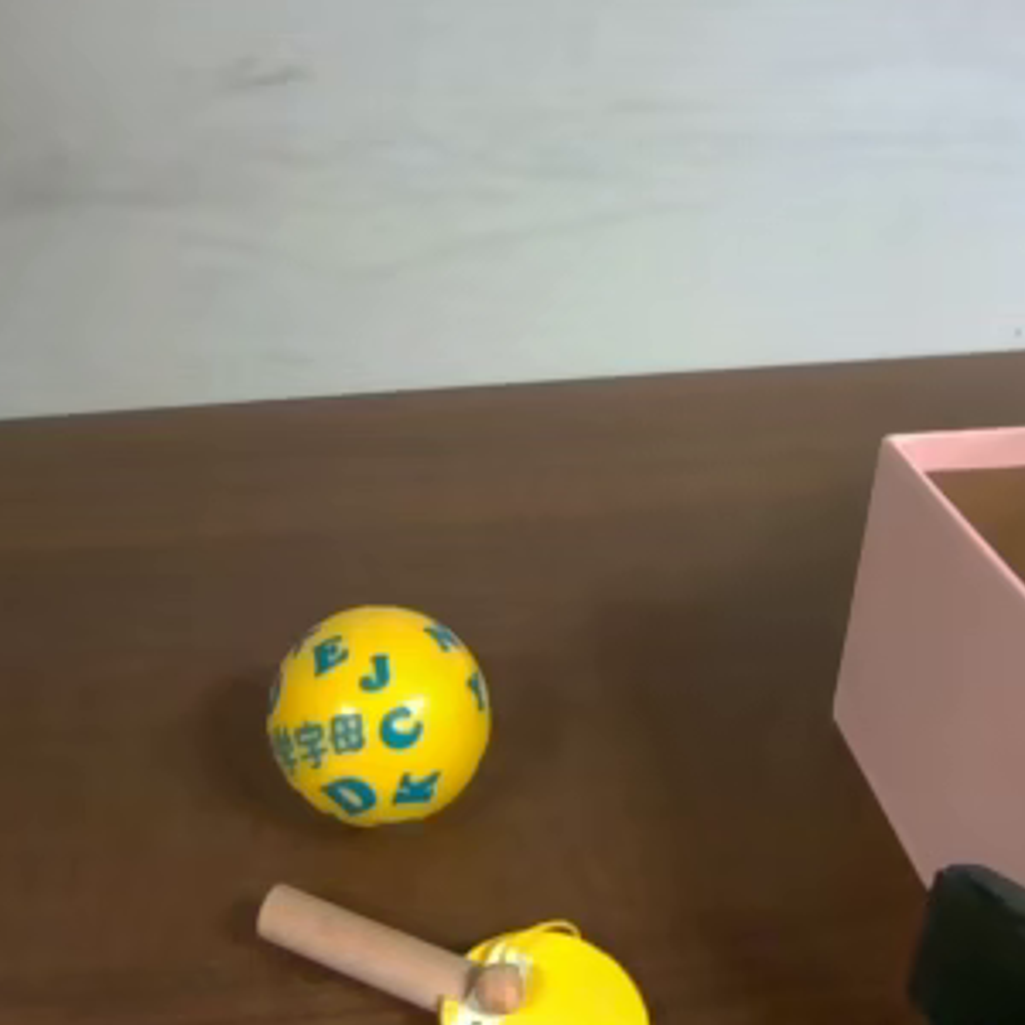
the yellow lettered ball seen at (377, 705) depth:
0.320 m
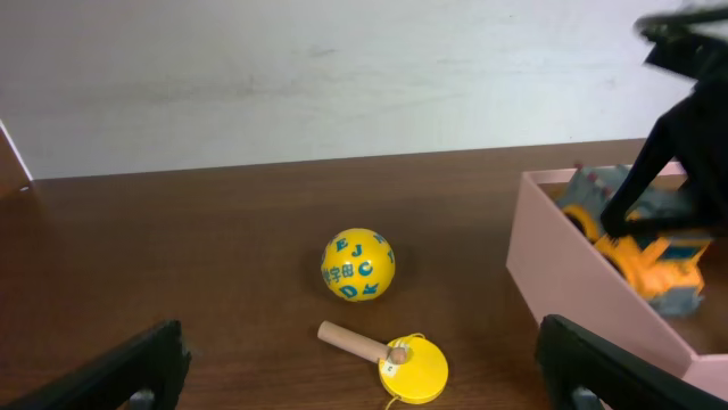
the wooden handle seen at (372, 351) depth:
0.275 m
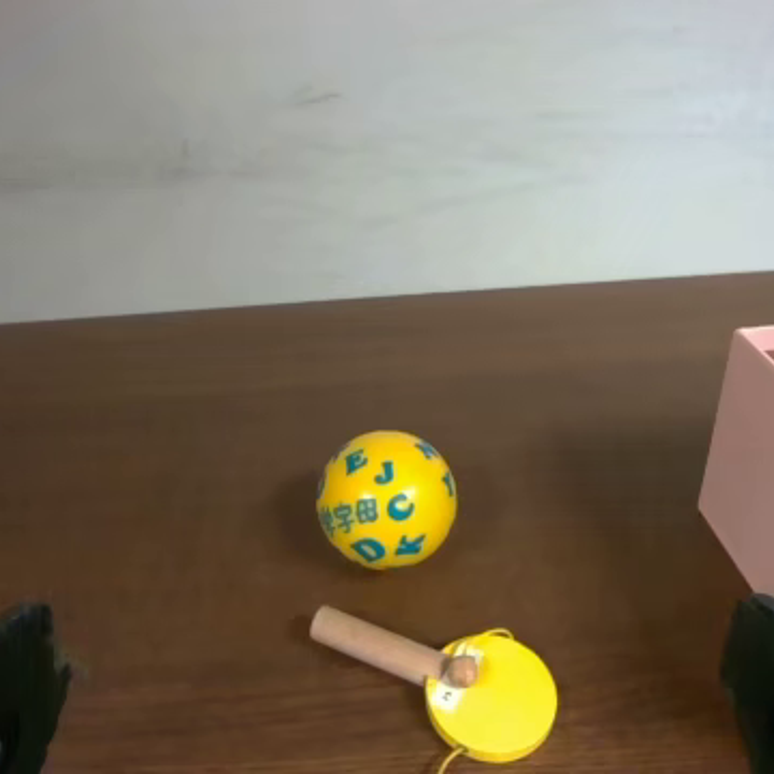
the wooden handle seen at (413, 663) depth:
0.275 m
